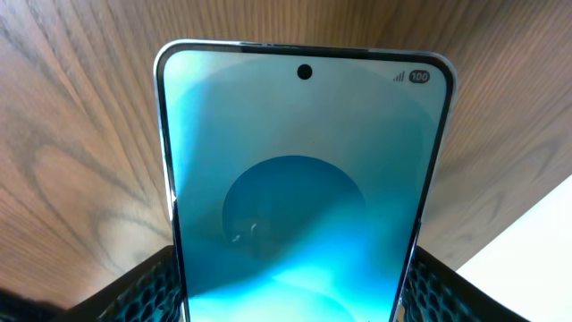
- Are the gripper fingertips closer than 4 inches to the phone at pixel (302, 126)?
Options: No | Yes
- Yes
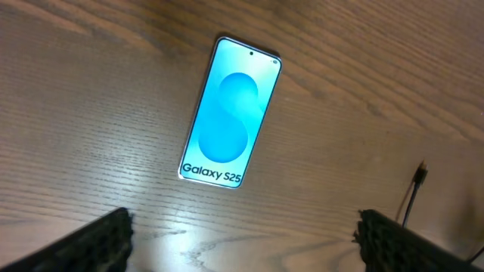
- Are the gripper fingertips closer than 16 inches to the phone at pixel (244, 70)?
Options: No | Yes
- Yes
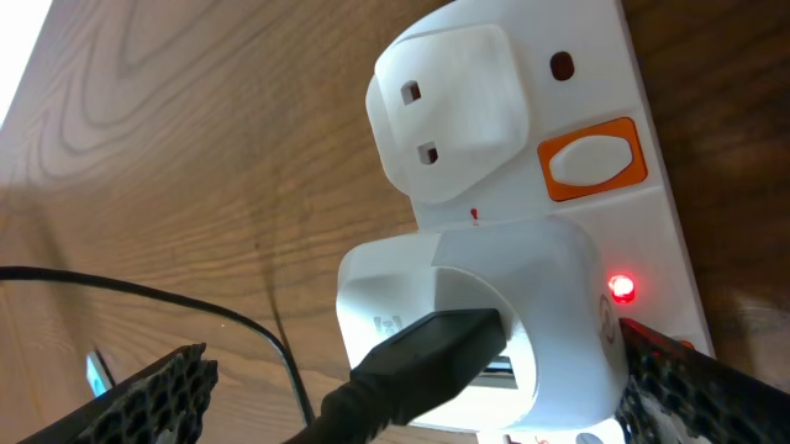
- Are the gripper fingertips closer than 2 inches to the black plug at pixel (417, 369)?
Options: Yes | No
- Yes
